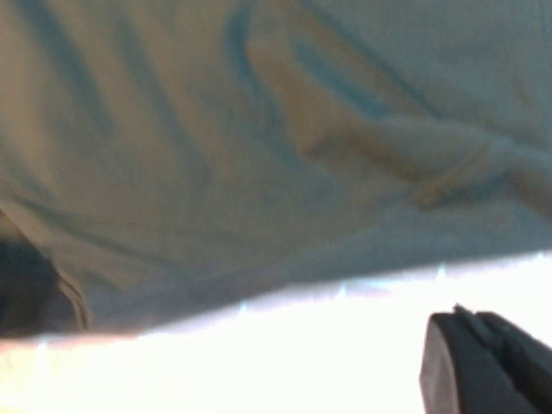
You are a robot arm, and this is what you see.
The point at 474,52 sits 11 inches from the camera.
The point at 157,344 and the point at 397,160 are 6 inches apart.
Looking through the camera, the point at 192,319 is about 10 inches away.
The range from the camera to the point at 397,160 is 11 inches.
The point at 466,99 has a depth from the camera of 11 inches.
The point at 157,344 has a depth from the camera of 10 inches.
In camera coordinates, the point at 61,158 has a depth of 11 inches.
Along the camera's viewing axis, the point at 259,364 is 10 inches out.
